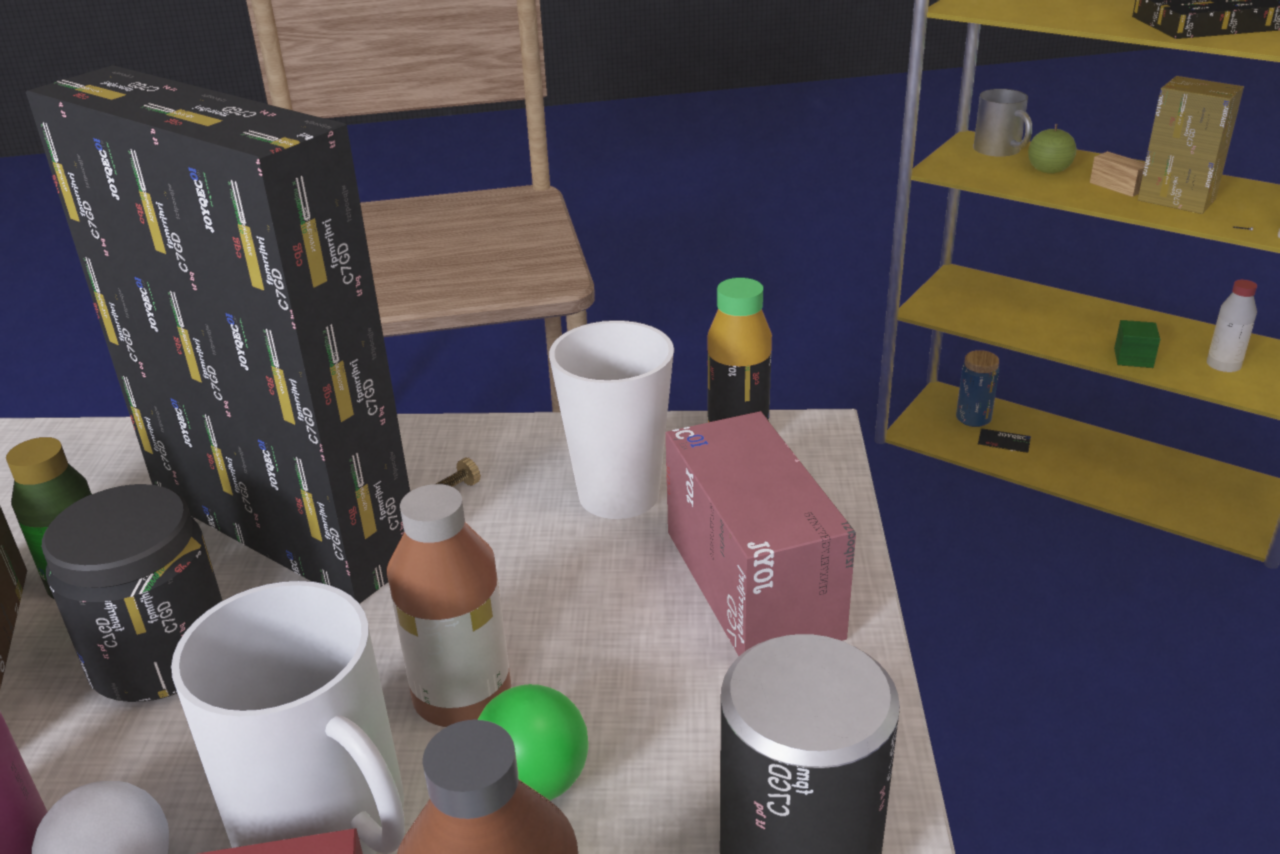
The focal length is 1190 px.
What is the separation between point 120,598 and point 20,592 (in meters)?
0.167

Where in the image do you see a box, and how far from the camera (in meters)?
[758, 532], 0.631 meters

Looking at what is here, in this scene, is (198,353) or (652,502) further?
(652,502)

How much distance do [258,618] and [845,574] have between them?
30.3 cm

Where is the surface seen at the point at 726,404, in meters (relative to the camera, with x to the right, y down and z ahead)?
(0.059, -0.015, 0.814)

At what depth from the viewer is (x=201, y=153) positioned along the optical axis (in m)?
0.582

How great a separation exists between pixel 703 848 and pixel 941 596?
1.276 meters

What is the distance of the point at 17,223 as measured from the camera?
3.065 meters

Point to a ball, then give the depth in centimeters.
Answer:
[542, 736], 55.5 centimeters

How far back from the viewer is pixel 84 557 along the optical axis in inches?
23.72

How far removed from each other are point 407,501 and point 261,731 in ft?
0.436

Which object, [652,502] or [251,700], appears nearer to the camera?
[251,700]

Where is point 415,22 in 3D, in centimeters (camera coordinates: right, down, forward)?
(-33.3, -60.0, 176.3)

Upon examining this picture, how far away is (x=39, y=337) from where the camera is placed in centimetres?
254.0

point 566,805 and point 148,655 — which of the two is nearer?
point 566,805

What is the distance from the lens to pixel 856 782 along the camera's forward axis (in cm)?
47.6

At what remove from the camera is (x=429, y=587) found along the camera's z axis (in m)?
0.579

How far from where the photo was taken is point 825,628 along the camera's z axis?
0.662 metres

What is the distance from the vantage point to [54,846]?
1.684 ft
